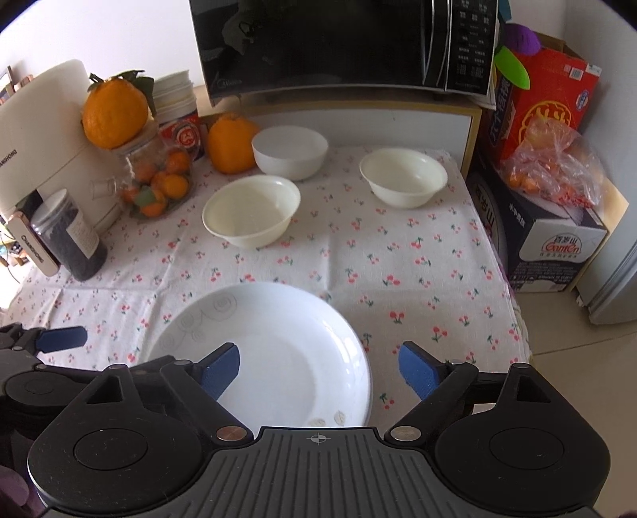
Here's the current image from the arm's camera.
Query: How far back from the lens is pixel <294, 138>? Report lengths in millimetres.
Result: about 436mm
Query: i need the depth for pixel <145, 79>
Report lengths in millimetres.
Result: about 300mm
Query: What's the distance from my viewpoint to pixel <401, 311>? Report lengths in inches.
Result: about 11.0in
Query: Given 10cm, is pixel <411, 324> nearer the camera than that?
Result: no
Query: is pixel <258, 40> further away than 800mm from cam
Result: no
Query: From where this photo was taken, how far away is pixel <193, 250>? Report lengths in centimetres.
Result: about 35.2cm
